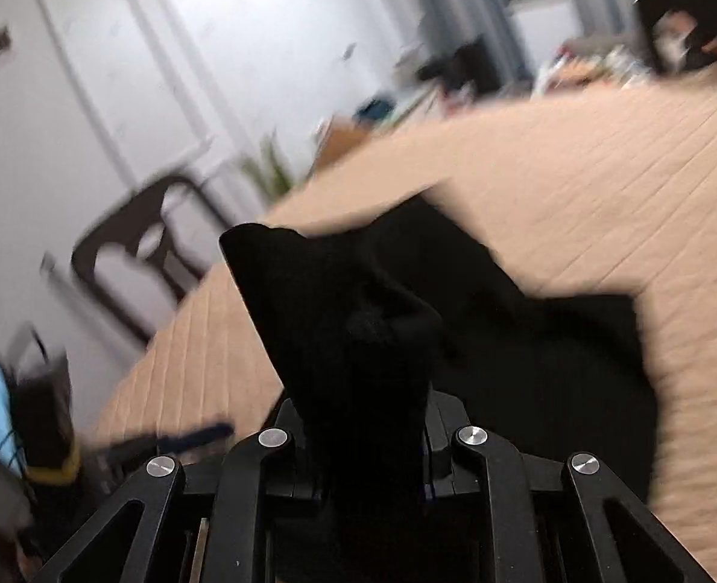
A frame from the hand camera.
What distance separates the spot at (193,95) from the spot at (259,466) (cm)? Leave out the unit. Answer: 189.5
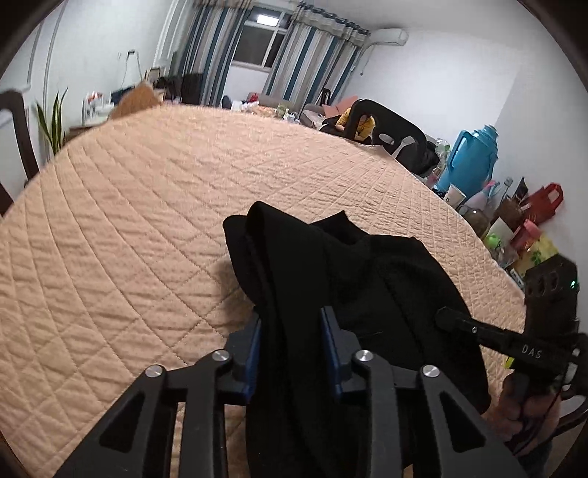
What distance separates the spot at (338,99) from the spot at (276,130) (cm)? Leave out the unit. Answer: 417.4
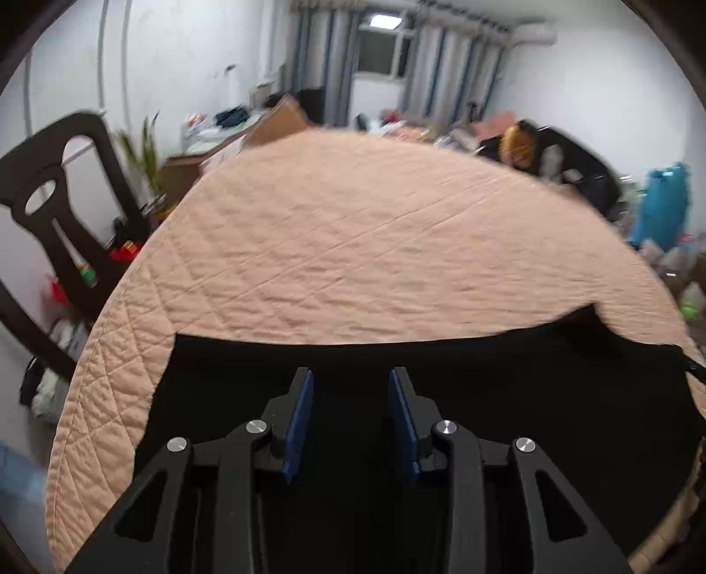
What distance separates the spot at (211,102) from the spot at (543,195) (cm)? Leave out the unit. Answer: 233.7
